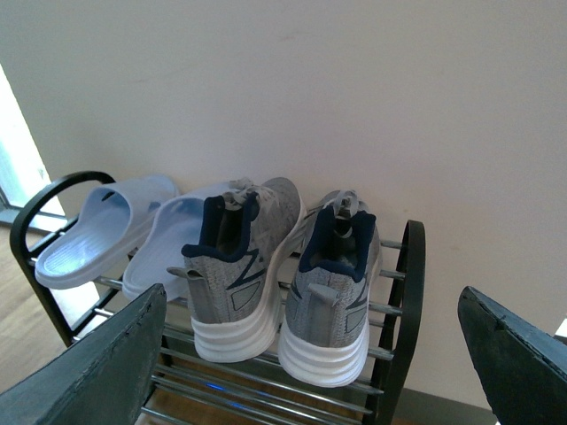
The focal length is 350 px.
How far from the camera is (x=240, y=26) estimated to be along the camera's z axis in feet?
1.408

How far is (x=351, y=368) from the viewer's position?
29.3 cm

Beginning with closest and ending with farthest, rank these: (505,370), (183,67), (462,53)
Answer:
(505,370) → (462,53) → (183,67)

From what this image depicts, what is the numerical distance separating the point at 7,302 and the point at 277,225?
4.561 ft

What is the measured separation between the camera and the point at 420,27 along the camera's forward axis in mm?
376

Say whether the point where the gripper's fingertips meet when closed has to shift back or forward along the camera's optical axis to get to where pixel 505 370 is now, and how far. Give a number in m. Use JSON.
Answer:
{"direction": "back", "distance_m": 0.021}

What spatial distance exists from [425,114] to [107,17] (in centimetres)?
43.6

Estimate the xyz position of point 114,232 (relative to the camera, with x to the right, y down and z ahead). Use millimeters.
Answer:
(-224, 21, 465)

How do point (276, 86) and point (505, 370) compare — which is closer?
point (505, 370)

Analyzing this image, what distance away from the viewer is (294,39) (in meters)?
0.419

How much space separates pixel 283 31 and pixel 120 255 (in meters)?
0.339

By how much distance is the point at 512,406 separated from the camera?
0.256 feet

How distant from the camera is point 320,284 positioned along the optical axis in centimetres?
27.3

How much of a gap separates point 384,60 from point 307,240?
0.228 m

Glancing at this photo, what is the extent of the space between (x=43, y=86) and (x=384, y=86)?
525mm

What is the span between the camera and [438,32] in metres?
0.374

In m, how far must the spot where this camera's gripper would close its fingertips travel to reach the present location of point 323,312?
0.181

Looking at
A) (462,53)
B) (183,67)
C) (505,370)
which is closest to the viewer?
(505,370)

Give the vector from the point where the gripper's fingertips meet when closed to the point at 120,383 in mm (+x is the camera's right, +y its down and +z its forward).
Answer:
(-43, 14, -24)

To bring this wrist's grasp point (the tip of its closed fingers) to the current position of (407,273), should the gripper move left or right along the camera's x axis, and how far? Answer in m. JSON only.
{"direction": "right", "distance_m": 0.116}

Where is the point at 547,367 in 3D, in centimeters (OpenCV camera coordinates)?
(5.2, 2.9, 6.8)

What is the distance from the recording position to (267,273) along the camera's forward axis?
13.20 inches

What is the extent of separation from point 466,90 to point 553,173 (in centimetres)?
14.5

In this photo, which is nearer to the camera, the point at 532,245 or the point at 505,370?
the point at 505,370

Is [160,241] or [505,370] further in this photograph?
[160,241]

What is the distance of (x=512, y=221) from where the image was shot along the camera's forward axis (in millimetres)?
450

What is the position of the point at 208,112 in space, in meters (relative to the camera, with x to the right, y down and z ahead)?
(-0.107, -0.147, 0.499)
